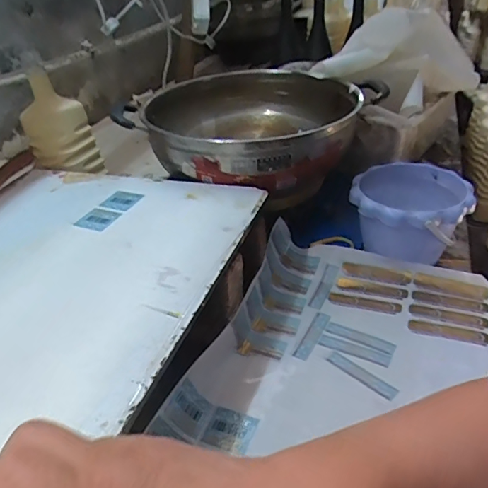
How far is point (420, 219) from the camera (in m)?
0.62
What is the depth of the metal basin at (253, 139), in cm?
76.6
